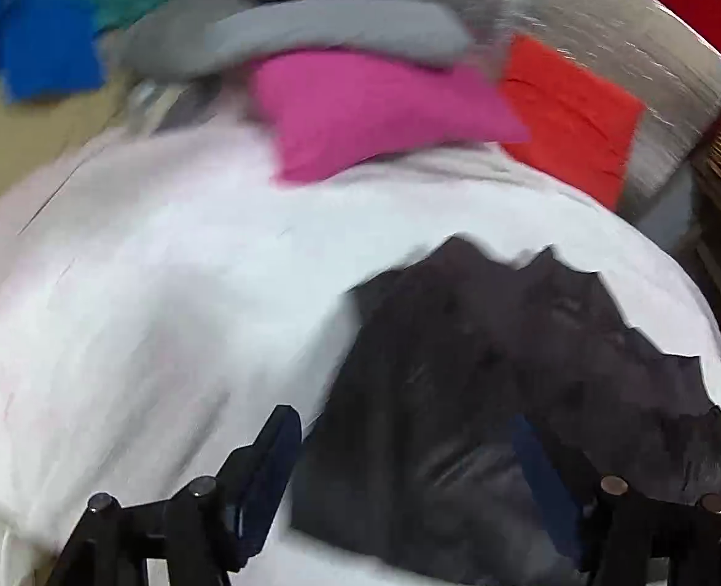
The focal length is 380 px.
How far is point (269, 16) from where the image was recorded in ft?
1.45

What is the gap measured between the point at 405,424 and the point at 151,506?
0.17 metres

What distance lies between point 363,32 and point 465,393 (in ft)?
1.49

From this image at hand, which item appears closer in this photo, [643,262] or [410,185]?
[410,185]

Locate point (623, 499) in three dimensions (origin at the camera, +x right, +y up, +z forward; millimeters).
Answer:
(57, -46, 59)

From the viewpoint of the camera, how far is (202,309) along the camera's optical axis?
0.30 m

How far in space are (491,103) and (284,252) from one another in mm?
403

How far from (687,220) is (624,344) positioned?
1.07 m

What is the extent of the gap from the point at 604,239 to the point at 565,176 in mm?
217

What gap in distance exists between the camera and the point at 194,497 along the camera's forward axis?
6.9 cm

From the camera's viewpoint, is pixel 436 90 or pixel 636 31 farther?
pixel 636 31

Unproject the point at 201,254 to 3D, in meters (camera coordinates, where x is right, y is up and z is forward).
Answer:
(-0.155, 0.038, 0.340)

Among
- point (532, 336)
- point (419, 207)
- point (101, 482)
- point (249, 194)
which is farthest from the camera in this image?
point (419, 207)

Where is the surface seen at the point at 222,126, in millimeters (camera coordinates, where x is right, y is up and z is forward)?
(-220, 256, 517)

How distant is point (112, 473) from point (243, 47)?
51.4 centimetres

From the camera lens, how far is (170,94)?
46.0 cm

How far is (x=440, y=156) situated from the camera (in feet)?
1.90

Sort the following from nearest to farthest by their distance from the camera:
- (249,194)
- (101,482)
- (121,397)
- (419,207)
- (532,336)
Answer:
(101,482) → (121,397) → (532,336) → (249,194) → (419,207)

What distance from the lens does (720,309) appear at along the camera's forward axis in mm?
755

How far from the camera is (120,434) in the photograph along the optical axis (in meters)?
0.22

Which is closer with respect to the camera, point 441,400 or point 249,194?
point 441,400

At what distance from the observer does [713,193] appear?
680 millimetres

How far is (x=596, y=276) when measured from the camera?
0.43 m
